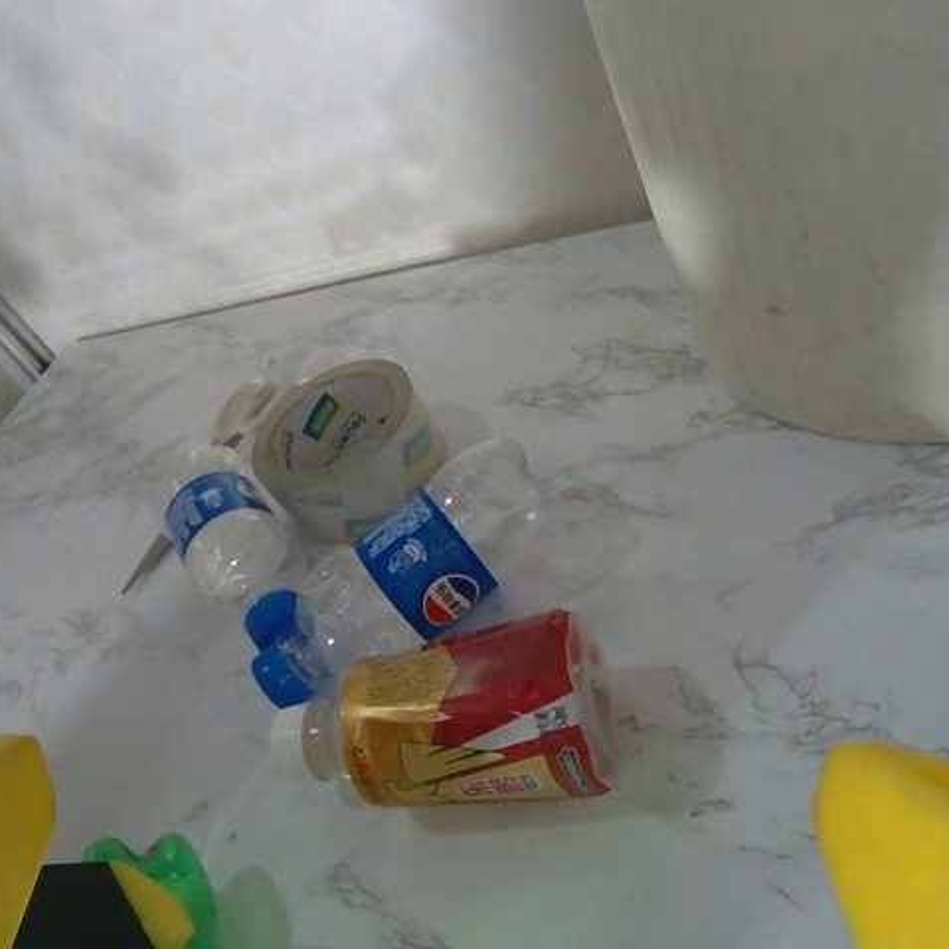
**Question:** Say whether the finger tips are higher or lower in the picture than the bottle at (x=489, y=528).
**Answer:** In the picture, the finger tips appear lower than the bottle at (x=489, y=528).

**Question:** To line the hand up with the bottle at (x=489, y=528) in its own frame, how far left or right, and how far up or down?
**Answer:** Move 2 cm to the right and 10 cm down.

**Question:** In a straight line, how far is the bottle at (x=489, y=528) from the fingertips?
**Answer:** Something like 27 cm.

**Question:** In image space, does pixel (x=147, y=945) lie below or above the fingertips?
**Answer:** In the frame, pixel (x=147, y=945) is below the fingertips.

